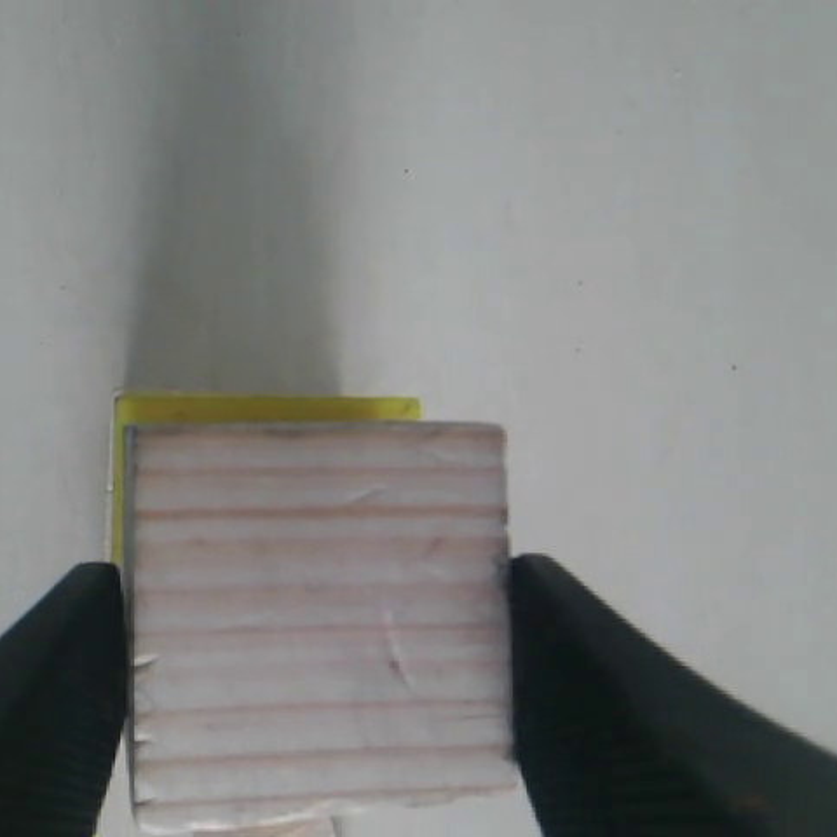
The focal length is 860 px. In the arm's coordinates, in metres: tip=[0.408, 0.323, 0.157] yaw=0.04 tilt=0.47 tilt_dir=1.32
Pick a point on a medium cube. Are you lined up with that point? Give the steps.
Medium cube: at (319, 602)
Where the gripper would land: (313, 624)
Gap right in the picture ≈ -0.001 m
Gap up in the picture ≈ 0.005 m
Picture right, in the arm's axes = (cos(yaw), sin(yaw)) = (cos(0.04), sin(0.04)) = (0.999, 0.040)
Picture up, in the arm's axes = (-sin(yaw), cos(yaw)) = (-0.040, 0.999)
Move = gap right · picture right + gap up · picture up = -0.001 · (0.999, 0.040) + 0.005 · (-0.040, 0.999) = (-0.001, 0.005) m
Target = tip + move = (0.408, 0.323) + (-0.001, 0.005) = (0.407, 0.328) m
Length of the move = √((-0.001)² + 0.005²) = 0.005 m
Lined up (within 0.02 m)? 0.005 < 0.02, so yes
